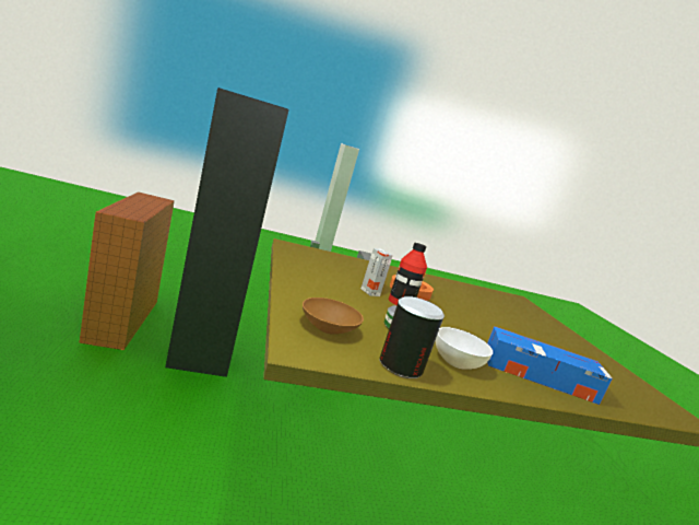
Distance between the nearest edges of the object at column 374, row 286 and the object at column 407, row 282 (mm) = 21
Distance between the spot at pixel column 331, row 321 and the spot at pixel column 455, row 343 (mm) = 240
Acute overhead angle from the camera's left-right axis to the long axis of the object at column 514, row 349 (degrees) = 12
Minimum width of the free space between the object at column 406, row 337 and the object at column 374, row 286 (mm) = 274
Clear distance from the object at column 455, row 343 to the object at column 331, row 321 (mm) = 135
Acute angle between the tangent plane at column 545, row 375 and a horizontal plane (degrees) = 90
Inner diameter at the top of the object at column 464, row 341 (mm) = 98
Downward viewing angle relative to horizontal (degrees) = 15
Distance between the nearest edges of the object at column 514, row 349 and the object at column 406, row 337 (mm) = 168
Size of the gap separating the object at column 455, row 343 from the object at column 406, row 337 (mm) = 48
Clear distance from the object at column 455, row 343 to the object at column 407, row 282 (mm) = 179
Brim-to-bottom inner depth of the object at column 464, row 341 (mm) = 40
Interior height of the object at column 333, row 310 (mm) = 31
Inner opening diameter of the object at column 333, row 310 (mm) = 106
